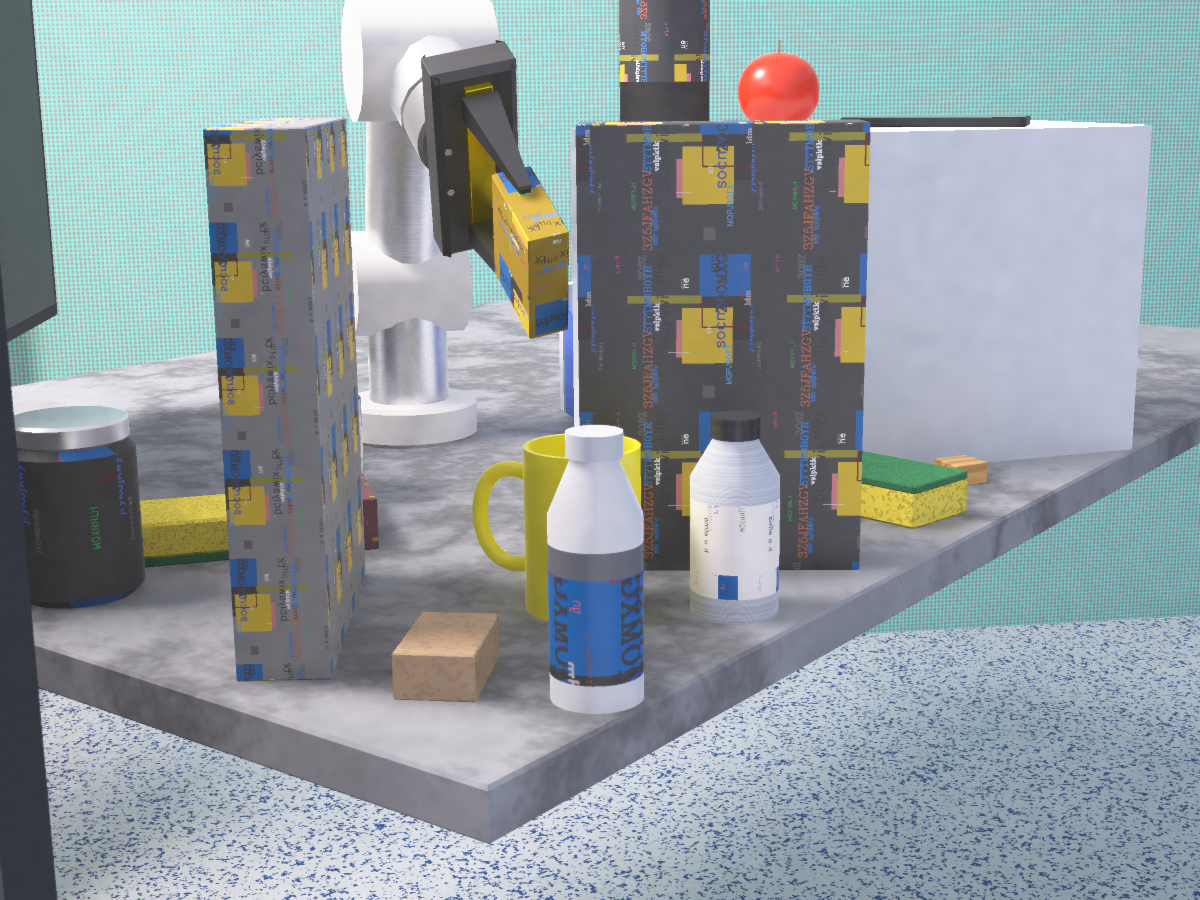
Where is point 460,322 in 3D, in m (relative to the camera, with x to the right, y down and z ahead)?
(-0.126, -0.115, 1.498)

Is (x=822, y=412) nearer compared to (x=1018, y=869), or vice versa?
(x=822, y=412)

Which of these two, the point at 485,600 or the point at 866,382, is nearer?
the point at 485,600

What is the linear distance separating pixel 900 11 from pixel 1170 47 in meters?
0.593

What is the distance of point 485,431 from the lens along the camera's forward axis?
154.9 cm

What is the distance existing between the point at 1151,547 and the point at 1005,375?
2.516 m

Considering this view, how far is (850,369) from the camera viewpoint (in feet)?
3.531

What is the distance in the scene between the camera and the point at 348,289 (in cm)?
103.8

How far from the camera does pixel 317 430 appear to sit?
884mm

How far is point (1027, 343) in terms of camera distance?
1.395 meters

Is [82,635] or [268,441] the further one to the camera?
[82,635]

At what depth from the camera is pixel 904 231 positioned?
1338 mm

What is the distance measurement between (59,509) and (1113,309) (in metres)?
0.878

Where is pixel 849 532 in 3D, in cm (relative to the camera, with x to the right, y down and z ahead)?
(16.5, 5.5, 110.1)

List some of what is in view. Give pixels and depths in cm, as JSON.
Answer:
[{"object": "box", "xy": [287, 389], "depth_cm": 87.9}, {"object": "bottle", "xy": [734, 525], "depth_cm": 98.8}]

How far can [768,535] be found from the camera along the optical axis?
99.7 cm

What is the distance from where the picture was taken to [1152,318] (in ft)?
11.842

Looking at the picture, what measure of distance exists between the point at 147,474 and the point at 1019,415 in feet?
2.419
